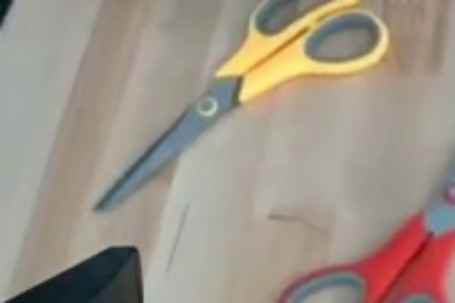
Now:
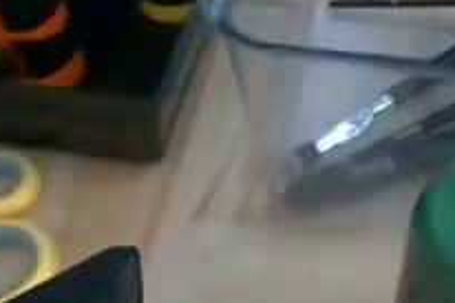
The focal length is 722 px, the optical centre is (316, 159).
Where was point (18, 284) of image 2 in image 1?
[369, 48]
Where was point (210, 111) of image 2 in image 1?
out of view
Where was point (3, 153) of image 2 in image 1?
out of view
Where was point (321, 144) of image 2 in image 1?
out of view
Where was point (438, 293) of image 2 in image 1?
out of view
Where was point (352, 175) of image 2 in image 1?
out of view
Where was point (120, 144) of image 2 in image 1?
out of view
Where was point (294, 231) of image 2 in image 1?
out of view
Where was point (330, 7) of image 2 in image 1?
out of view
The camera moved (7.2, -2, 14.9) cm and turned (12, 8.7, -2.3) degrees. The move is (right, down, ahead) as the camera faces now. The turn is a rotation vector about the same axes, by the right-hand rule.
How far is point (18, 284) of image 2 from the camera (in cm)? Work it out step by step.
In image 1: (369, 48)
Lens distortion: small
Without the rotation = (369, 48) rotated by (-12, -8.7, 2.3) degrees = (260, 200)
Parallax in x = 260 - 18 = 242 px
Pixels from centre = 260 - 316 = -56 px
Depth = (focal length * move right - pixels from centre * move ahead) / parallax = (722 * 7.2 - (-56) * 14.9) / 242 = (5198.4 - (-834.4)) / 242 = 6032.8 / 242 = 24.9 cm
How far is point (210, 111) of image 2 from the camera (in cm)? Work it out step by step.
In image 1: out of view, so can't triangulate
Depth by eye ≈ 30.7 cm
